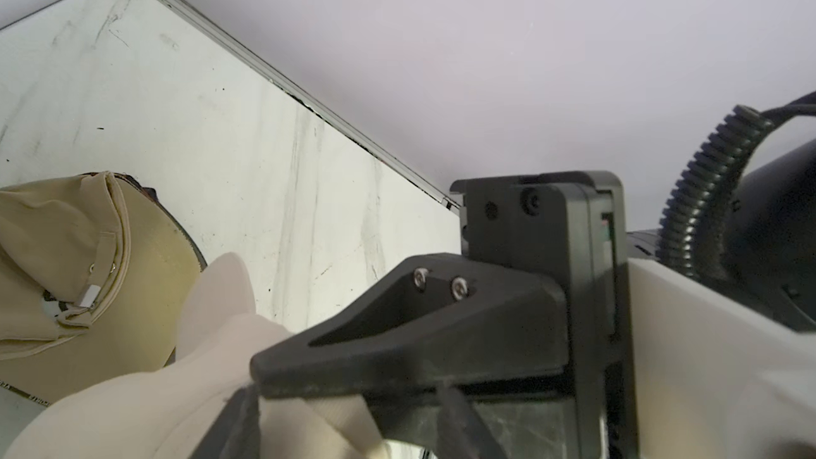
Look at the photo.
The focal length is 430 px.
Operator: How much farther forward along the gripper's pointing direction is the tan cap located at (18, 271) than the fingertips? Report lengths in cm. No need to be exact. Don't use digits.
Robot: Twenty-five centimetres
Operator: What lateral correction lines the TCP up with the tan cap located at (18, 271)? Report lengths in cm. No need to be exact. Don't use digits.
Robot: Thirty centimetres left
